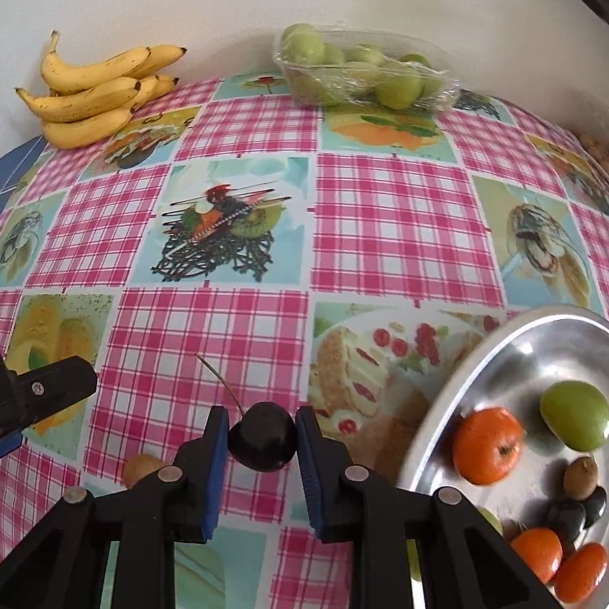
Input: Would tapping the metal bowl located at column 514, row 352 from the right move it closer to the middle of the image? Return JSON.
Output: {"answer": "yes"}
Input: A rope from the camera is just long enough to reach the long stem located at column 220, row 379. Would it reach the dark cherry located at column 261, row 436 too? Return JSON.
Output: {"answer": "yes"}
